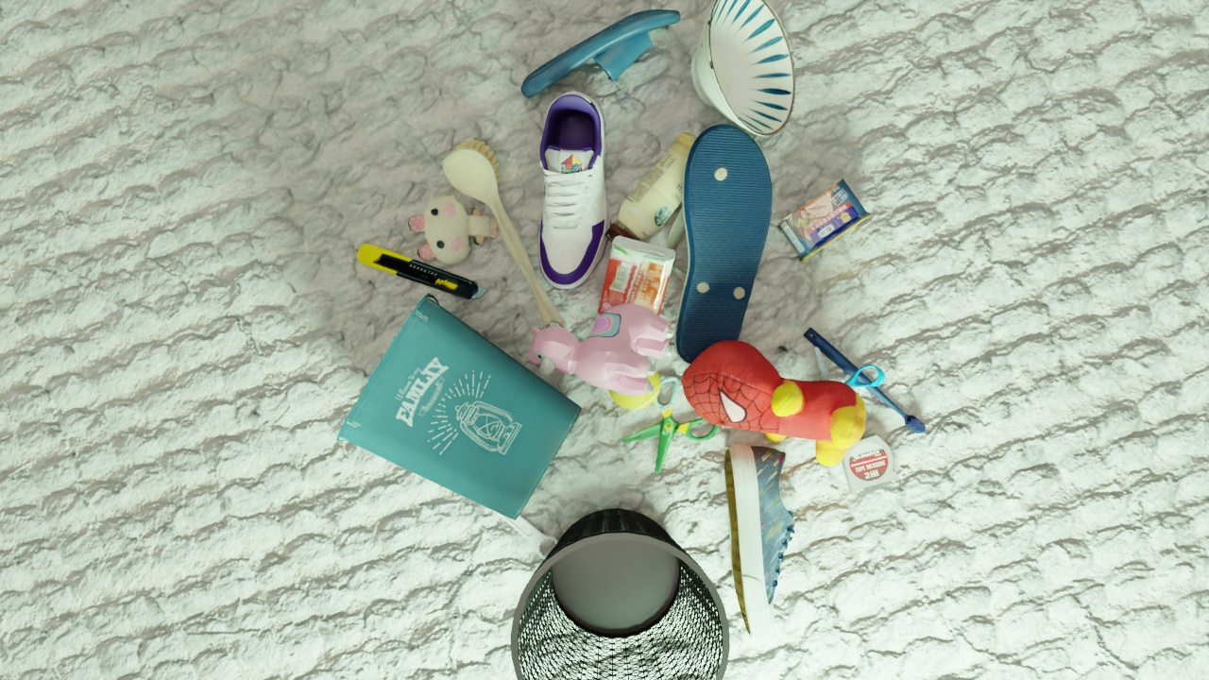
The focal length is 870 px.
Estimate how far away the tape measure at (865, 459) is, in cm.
107.5
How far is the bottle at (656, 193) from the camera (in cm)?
107.3
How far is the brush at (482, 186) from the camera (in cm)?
107.3
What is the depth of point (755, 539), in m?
1.015
